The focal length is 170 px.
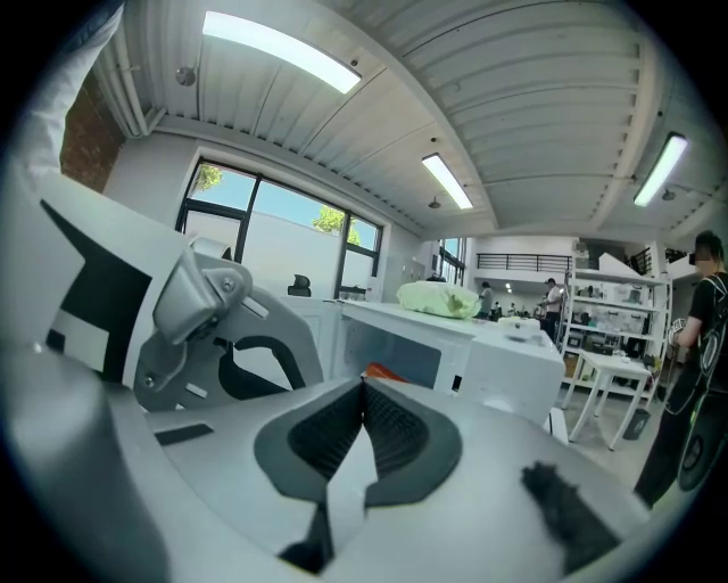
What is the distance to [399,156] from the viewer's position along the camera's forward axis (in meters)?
1.776

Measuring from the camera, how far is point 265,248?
218.2 cm

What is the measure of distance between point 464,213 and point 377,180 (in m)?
1.727

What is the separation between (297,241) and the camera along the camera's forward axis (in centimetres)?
244.3

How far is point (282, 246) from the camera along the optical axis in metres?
2.323

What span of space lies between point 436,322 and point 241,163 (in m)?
2.795

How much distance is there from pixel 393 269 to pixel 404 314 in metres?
3.084

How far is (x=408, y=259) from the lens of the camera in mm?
3528

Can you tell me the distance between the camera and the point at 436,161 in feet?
4.481

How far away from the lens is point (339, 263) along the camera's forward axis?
290.2 cm

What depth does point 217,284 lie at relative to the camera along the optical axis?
0.069 meters

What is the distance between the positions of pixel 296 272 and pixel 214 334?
2.613m

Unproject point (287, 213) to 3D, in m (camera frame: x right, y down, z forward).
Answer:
(-1.129, -1.164, 2.283)

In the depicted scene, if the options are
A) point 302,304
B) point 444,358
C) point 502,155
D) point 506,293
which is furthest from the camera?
point 506,293

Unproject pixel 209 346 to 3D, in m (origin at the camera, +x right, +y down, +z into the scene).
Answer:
(-0.092, 0.032, 0.080)

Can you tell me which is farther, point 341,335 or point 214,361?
point 341,335

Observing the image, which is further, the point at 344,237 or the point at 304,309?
the point at 344,237

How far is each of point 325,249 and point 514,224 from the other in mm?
3394

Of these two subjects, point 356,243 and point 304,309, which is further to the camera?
point 356,243

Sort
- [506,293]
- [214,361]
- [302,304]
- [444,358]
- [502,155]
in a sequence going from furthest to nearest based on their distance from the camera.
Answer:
[506,293] > [502,155] > [302,304] > [444,358] > [214,361]

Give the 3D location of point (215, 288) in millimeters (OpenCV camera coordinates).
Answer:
(-71, -2, 67)

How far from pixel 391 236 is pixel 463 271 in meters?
2.126

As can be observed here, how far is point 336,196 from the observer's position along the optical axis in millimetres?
2400
